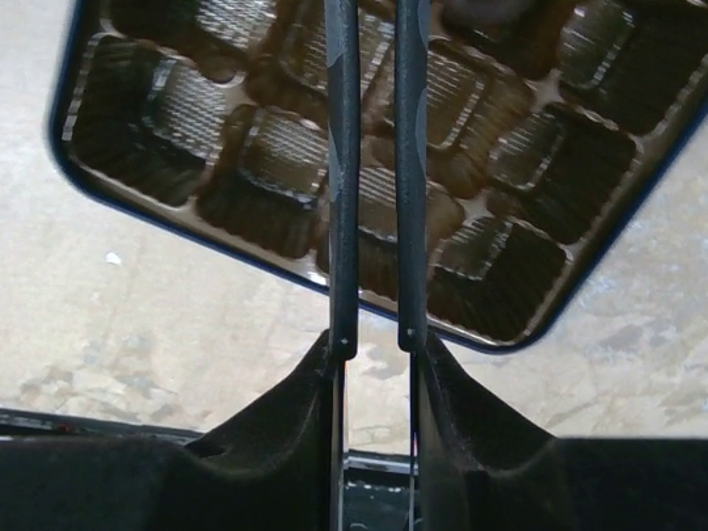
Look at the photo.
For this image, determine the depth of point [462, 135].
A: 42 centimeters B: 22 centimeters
B: 22 centimeters
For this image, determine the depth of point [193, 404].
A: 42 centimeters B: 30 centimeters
B: 30 centimeters
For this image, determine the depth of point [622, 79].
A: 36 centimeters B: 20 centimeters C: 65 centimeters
B: 20 centimeters
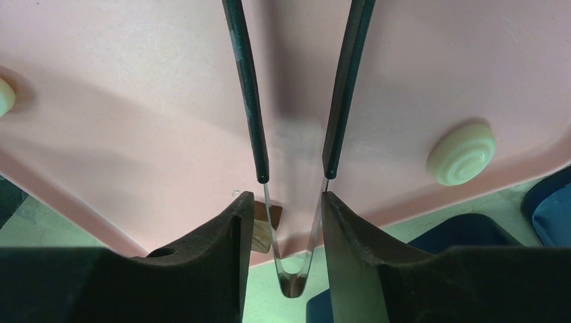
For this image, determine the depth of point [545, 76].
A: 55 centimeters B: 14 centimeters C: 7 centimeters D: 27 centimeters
B: 14 centimeters
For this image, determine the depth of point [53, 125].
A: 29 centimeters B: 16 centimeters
B: 16 centimeters
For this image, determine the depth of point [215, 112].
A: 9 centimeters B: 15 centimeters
B: 15 centimeters
